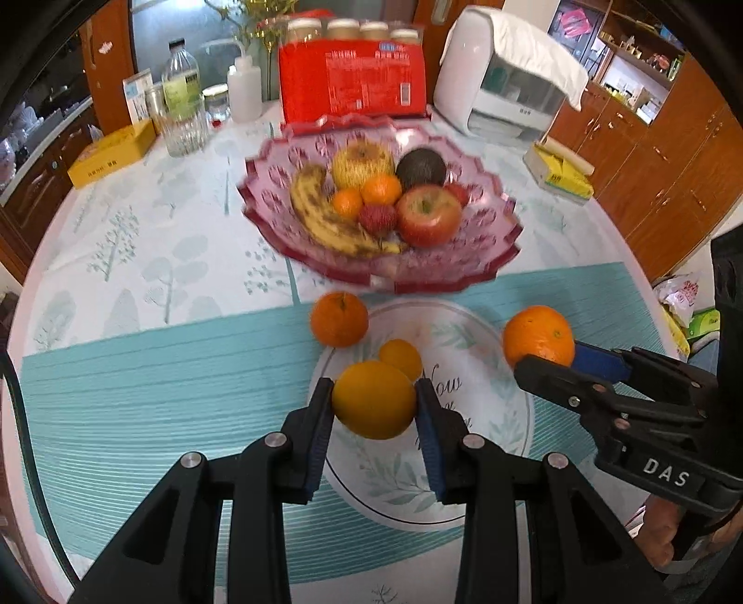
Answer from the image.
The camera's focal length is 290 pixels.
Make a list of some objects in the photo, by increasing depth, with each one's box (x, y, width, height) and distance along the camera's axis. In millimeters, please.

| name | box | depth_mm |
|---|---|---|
| banana | [290, 164, 113, 93] | 235 |
| red apple | [397, 185, 65, 63] | 248 |
| pink fruit bowl | [238, 116, 284, 178] | 255 |
| dark green avocado | [396, 147, 52, 45] | 276 |
| red apple | [444, 182, 25, 26] | 279 |
| clear drinking glass | [161, 97, 48, 60] | 306 |
| yellow box | [523, 144, 71, 59] | 398 |

